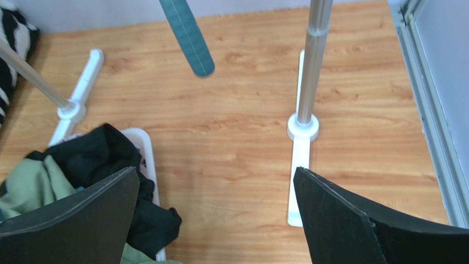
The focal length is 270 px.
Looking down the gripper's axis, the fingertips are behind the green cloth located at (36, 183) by 9.5cm.
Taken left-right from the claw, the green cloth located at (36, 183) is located 22.9cm left.
